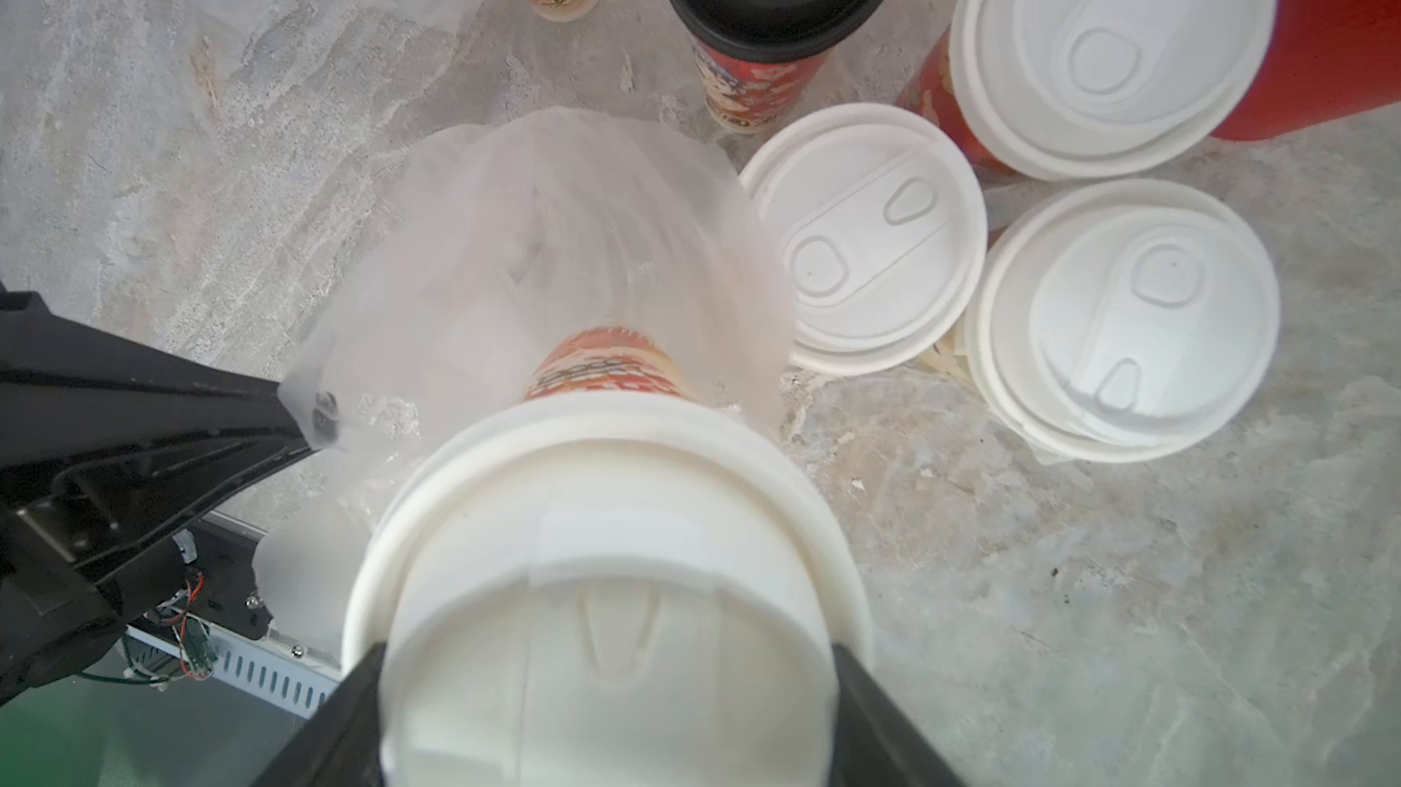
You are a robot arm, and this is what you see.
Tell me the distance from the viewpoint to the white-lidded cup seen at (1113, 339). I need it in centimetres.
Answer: 18.5cm.
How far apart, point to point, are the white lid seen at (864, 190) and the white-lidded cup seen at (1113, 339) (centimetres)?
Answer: 9.1cm.
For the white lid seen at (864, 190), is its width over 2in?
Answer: Yep.
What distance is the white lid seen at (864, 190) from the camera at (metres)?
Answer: 0.194m.
